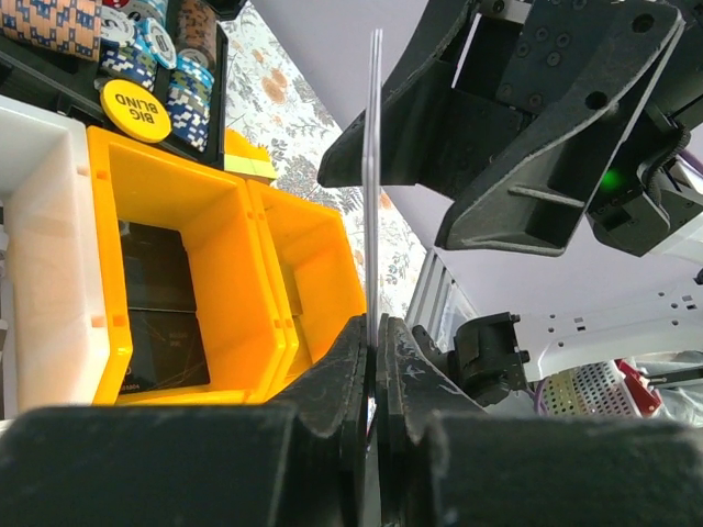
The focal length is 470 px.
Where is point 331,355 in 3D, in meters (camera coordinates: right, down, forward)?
(-0.004, 0.021, 0.106)

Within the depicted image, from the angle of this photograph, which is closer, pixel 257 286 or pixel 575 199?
pixel 575 199

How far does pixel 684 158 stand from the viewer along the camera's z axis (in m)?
0.328

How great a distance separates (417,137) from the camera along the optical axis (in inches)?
8.72

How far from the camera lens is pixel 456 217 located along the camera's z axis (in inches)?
5.97

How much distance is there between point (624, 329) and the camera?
0.457 metres

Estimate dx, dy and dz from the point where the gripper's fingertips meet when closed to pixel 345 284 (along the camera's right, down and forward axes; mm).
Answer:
(-13, 0, 298)

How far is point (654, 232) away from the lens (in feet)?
0.965

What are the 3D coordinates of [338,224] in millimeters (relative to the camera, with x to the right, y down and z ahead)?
(-11, -38, 462)

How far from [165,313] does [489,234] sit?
10.48 inches

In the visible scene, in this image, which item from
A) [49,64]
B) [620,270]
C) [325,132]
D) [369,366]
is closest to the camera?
[369,366]

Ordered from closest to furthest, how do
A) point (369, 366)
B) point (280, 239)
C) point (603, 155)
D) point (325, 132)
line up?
point (369, 366), point (603, 155), point (280, 239), point (325, 132)

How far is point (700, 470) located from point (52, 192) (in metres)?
0.314

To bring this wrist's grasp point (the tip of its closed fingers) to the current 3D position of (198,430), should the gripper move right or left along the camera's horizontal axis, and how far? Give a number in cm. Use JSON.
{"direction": "left", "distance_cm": 1.8}

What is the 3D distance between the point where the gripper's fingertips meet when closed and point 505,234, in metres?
0.072

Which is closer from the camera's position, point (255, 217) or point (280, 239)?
point (255, 217)

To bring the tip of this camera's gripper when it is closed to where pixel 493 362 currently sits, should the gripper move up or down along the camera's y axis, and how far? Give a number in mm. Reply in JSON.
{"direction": "down", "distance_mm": 85}

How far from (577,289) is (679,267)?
0.159 m

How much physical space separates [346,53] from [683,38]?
0.559 m

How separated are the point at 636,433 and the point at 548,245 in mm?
176

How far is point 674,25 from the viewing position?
16.1cm

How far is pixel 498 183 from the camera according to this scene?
15.8cm

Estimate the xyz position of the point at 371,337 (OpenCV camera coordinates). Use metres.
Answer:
(0.005, 0.019, 0.118)

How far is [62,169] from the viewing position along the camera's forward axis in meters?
0.271

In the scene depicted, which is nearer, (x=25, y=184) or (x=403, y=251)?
(x=25, y=184)

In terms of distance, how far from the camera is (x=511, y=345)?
49.9 centimetres

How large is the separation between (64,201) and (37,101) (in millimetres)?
102
